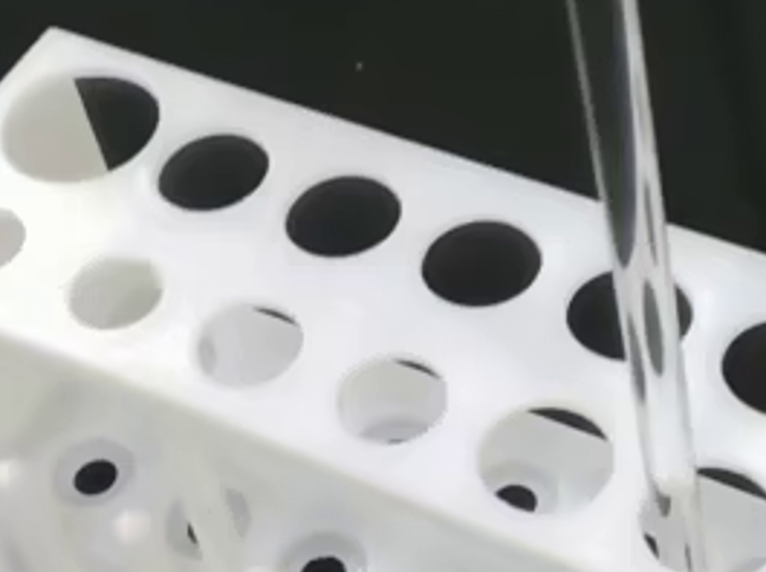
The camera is 331mm above the tabletop.
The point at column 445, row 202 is 90mm above the tabletop.
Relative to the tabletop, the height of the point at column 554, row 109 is 0mm.
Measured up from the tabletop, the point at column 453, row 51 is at 0mm.
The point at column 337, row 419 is 90mm above the tabletop.
